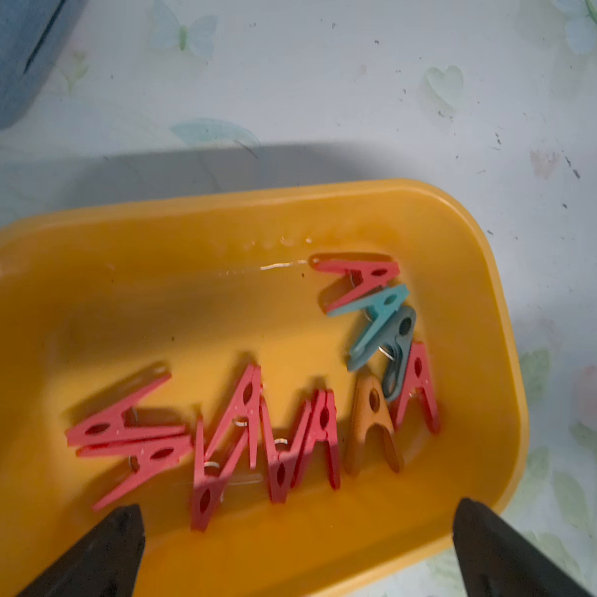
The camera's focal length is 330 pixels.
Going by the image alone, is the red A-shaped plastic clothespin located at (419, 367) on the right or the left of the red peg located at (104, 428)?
Right.
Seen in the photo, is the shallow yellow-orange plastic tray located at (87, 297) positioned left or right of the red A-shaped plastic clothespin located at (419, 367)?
Left.
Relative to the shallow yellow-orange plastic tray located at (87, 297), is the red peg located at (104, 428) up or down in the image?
Down.
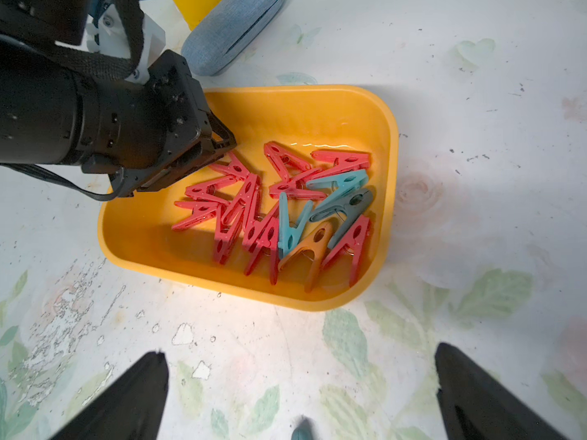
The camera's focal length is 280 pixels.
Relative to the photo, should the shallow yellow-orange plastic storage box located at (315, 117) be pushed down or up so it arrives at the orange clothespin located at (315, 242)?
Down.
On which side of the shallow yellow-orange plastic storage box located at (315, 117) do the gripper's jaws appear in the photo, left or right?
Left.
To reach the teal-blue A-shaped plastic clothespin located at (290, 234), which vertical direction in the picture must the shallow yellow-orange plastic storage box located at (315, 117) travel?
Down.
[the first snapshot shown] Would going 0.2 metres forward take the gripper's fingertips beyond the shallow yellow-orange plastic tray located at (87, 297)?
Yes.
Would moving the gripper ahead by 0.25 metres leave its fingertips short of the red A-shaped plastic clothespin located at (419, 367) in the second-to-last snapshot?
No.
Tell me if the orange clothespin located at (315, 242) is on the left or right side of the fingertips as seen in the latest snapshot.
Right.
